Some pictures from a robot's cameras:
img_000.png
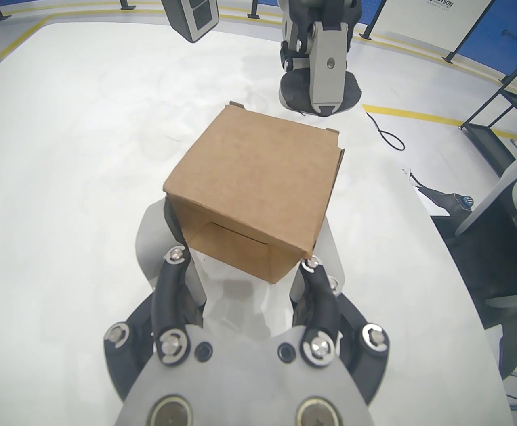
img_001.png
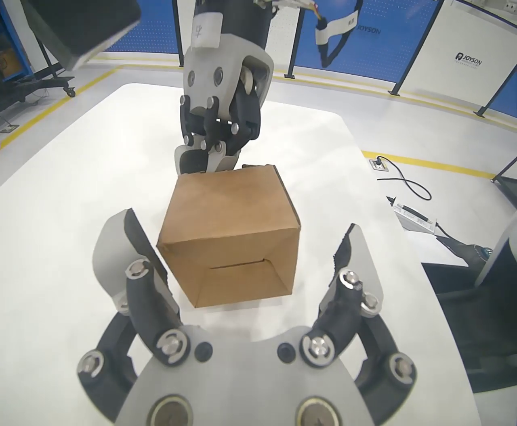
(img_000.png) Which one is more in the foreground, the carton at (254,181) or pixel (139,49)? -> Comparing the carton at (254,181) and pixel (139,49), the smaller distance from the camera belongs to the carton at (254,181).
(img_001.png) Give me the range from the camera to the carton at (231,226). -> The range from the camera to the carton at (231,226) is 0.117 m.
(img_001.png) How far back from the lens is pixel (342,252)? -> The range from the camera to pixel (342,252) is 0.103 m.
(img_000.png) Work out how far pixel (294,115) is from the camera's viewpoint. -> In camera coordinates, pixel (294,115) has a depth of 0.281 m.
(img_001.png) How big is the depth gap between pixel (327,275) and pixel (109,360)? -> The front-to-back separation from pixel (109,360) back to pixel (327,275) is 0.158 m.
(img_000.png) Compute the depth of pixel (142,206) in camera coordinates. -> The estimated depth of pixel (142,206) from the camera is 0.171 m.
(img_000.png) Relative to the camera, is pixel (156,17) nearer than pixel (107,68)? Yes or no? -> no
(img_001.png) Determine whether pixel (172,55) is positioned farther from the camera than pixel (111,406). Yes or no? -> yes
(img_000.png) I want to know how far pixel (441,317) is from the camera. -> By my estimate, pixel (441,317) is 0.163 m from the camera.
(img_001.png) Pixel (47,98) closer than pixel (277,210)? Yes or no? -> no
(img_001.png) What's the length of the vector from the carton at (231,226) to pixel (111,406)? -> The distance separating the carton at (231,226) and pixel (111,406) is roughly 0.089 m.
